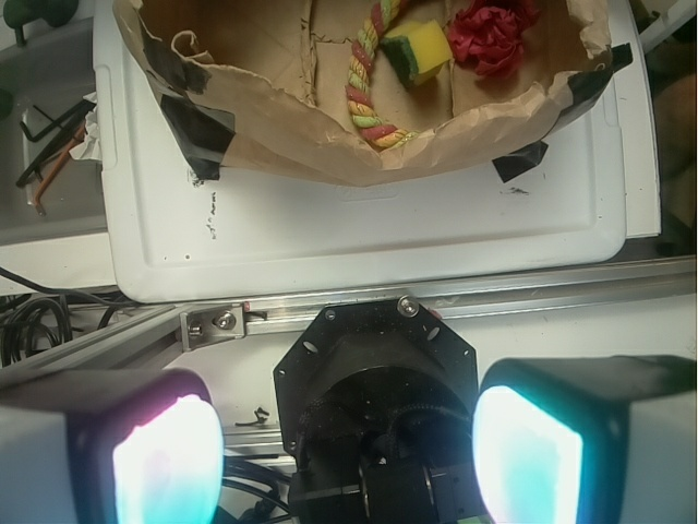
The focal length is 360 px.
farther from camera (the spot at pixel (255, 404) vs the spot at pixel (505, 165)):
The spot at pixel (255, 404).
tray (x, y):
(360, 230)
